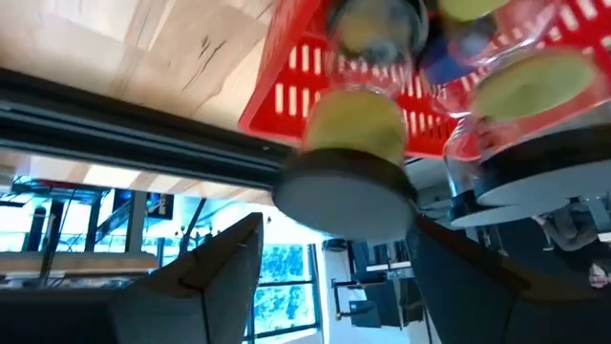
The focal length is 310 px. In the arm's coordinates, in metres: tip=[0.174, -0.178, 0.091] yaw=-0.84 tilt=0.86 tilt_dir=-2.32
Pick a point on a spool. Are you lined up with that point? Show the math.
Spool: at (348, 162)
Going straight down, the gripper lands at: (336, 227)
Offset right in the picture ≈ 0.004 m
Offset up in the picture ≈ 0.024 m
Picture right, in the arm's axes = (cos(yaw), sin(yaw)) = (cos(-0.84), sin(-0.84)) = (0.667, -0.745)
Picture up, in the arm's axes = (-sin(yaw), cos(yaw)) = (0.745, 0.667)
Move = offset right * picture right + offset up * picture up = 0.004 * (0.667, -0.745) + 0.024 * (0.745, 0.667) = (0.021, 0.013) m
Target = tip + move = (0.174, -0.178) + (0.021, 0.013) = (0.195, -0.165) m
Distance to move = sqrt(0.021^2 + 0.013^2) = 0.025 m
Lined up (within 0.02 m)? 0.025 >= 0.02, so no
